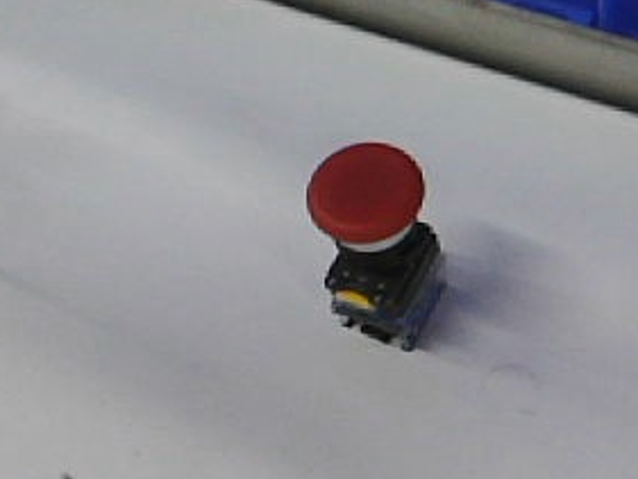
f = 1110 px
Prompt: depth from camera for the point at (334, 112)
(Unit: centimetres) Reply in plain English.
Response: The point at (334, 112) has a depth from the camera of 47.0 centimetres.

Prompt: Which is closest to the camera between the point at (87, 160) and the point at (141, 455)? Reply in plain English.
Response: Depth-wise, of the point at (87, 160) and the point at (141, 455), the nearer is the point at (141, 455).

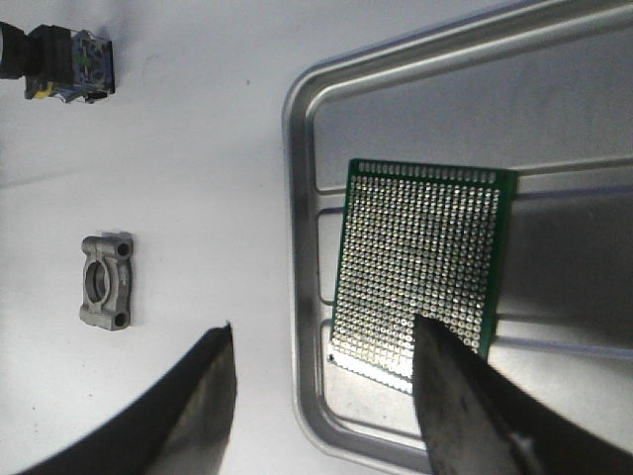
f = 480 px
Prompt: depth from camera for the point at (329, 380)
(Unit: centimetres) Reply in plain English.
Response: The point at (329, 380) has a depth from the camera of 20.3 centimetres.

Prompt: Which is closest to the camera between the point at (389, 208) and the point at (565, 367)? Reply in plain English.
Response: Depth-wise, of the point at (389, 208) and the point at (565, 367), the nearer is the point at (565, 367).

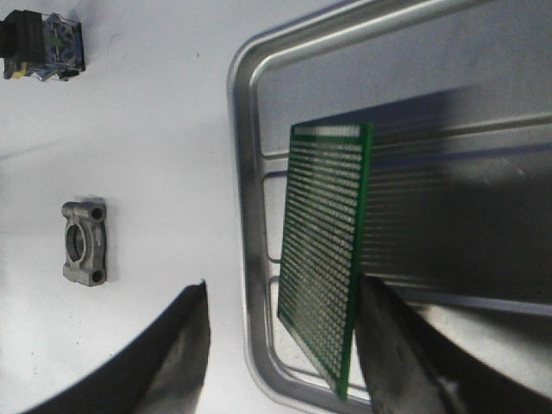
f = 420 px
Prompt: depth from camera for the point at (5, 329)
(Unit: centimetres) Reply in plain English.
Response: The point at (5, 329) has a depth from the camera of 43.0 centimetres.

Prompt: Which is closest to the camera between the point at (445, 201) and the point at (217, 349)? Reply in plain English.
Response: Depth-wise, of the point at (445, 201) and the point at (217, 349), the nearer is the point at (445, 201).

